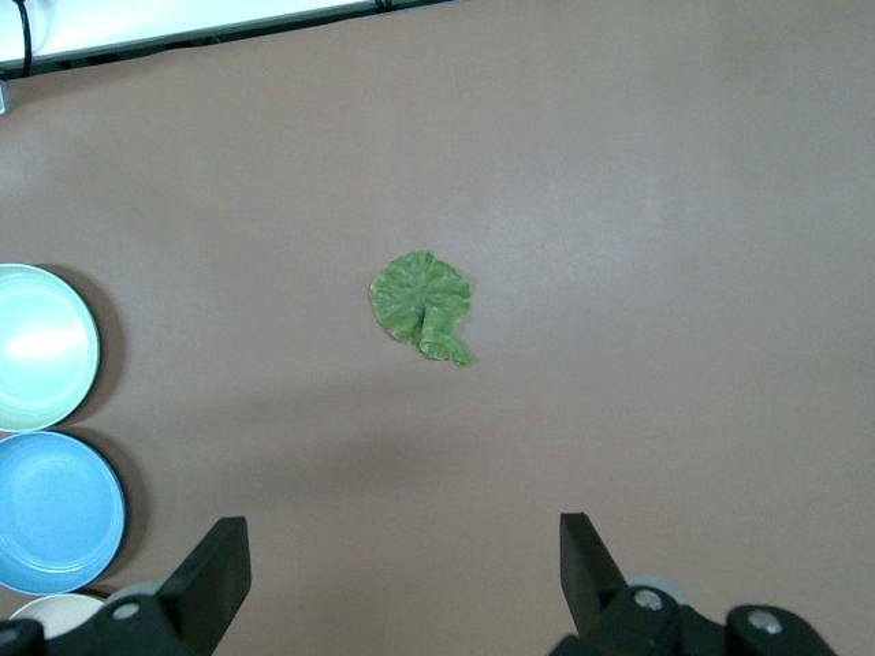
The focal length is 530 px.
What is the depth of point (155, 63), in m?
0.621
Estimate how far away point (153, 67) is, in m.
0.621
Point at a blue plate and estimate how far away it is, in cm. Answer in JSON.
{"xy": [54, 509], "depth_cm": 64.2}
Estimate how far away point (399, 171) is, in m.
0.613
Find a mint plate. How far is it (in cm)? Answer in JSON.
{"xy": [41, 349], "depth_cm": 63.4}
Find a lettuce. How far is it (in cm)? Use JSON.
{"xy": [423, 306], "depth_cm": 61.5}
